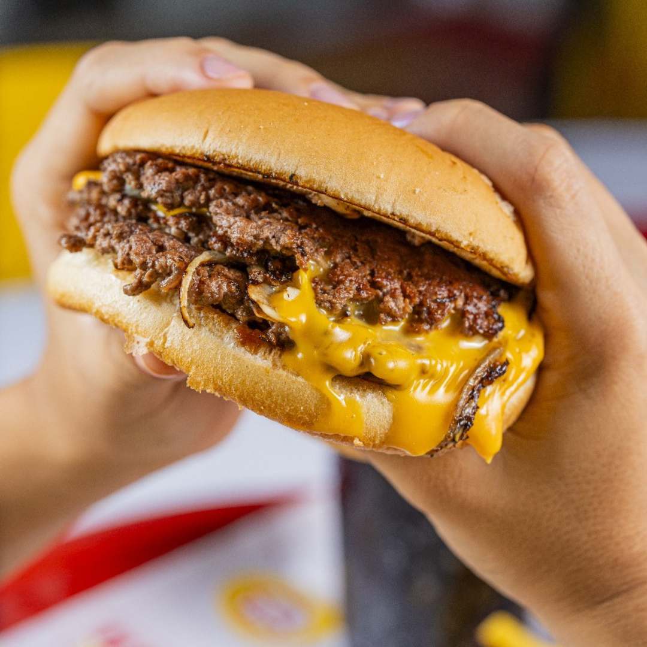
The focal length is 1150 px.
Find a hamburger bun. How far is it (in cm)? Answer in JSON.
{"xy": [327, 179], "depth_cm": 23.9}
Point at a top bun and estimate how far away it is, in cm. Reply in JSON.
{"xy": [333, 167], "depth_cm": 24.0}
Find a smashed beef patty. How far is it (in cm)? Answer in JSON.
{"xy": [270, 249], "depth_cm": 25.2}
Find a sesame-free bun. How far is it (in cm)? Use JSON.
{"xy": [226, 353], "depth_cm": 24.5}
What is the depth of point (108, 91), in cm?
30.8
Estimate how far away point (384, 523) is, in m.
0.32
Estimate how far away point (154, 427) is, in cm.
33.0
